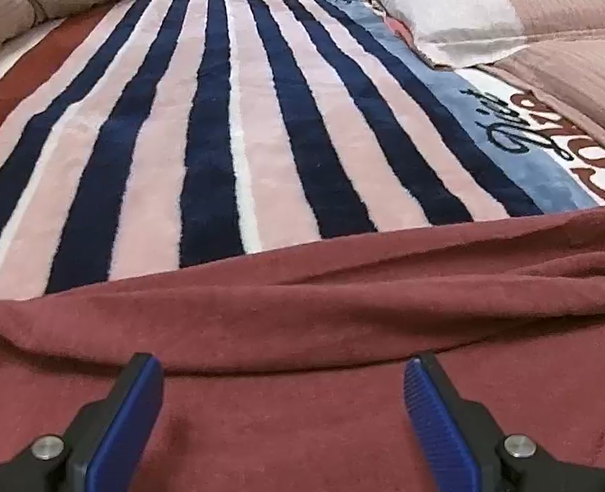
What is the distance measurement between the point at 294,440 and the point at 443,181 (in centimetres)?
21.4

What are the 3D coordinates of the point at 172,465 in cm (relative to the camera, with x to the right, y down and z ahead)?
(-3.9, 6.7, 11.8)

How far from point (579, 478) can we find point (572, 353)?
113 millimetres

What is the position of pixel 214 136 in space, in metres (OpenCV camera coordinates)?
(-0.063, -0.078, 0.303)

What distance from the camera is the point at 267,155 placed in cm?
28.8

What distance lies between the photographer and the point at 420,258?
191 mm

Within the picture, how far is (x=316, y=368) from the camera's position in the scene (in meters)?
0.15

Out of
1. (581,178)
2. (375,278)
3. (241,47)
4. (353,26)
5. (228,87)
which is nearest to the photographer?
(375,278)

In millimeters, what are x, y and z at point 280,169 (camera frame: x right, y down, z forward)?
(-14, -48, 275)

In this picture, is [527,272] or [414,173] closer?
[527,272]

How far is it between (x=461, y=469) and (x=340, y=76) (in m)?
0.41

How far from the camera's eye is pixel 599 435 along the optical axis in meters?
0.13

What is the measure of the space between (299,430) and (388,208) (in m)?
0.15

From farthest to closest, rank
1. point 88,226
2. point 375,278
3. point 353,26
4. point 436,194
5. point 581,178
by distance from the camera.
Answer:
point 353,26 → point 581,178 → point 436,194 → point 88,226 → point 375,278

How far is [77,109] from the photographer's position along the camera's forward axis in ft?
1.07

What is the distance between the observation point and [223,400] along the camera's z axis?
0.459 feet

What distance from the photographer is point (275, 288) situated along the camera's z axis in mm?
158

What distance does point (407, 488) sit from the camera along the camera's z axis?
0.377 ft

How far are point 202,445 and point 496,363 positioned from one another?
0.376 feet

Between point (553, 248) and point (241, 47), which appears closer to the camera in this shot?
point (553, 248)

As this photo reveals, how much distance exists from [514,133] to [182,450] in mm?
379

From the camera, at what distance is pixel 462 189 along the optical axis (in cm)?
28.0

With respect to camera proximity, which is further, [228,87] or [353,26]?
[353,26]
